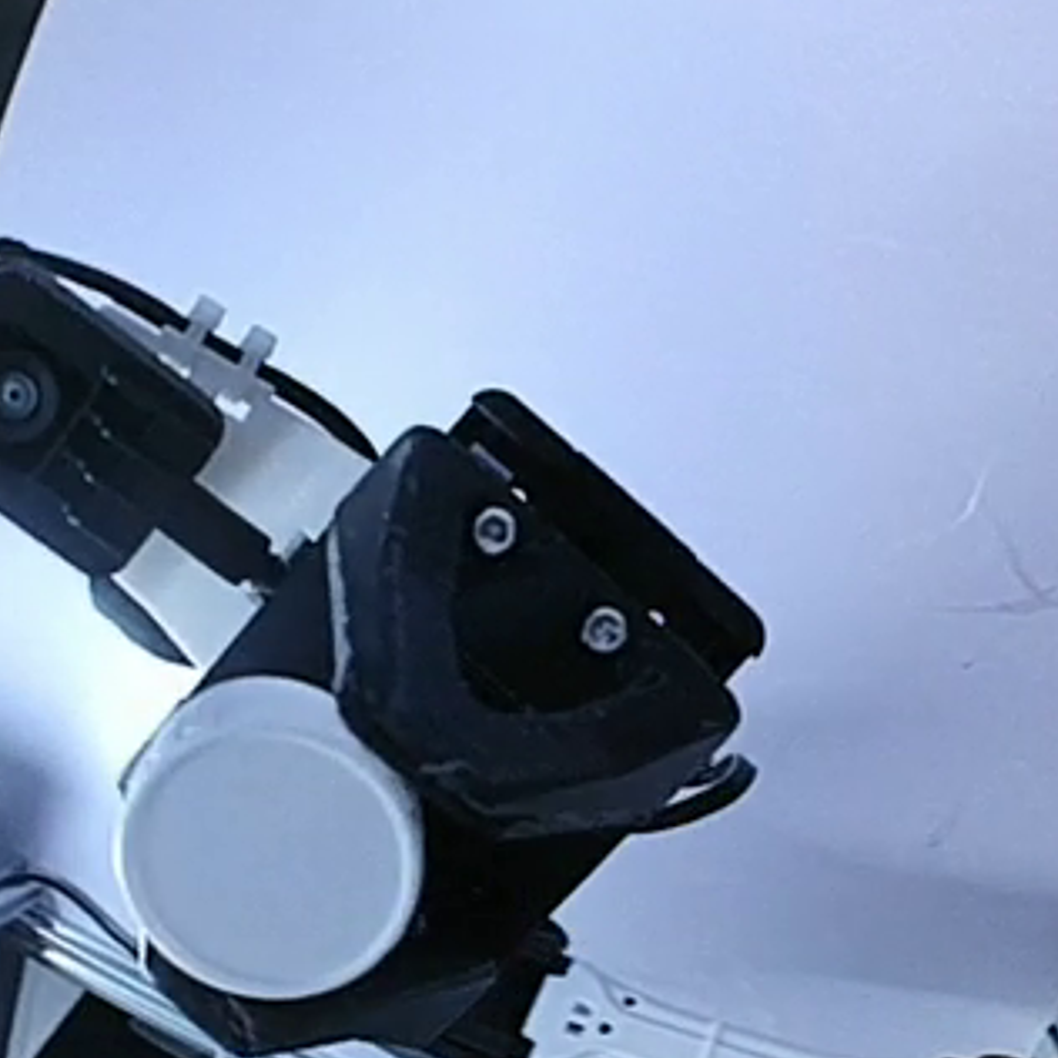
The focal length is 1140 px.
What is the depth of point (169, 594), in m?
0.20
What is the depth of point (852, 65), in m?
0.60
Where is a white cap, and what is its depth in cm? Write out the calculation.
Position in the image: (266, 842)
Endpoints: (164, 728), (366, 970)
Apparent size = sqrt((366 - 164)^2 + (970 - 728)^2) = 315 px
Real size: about 3.0 cm
Depth = focal length * real size / apparent size = 1140 * 3.0 / 315 = 10.9 cm
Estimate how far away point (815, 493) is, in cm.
65.4
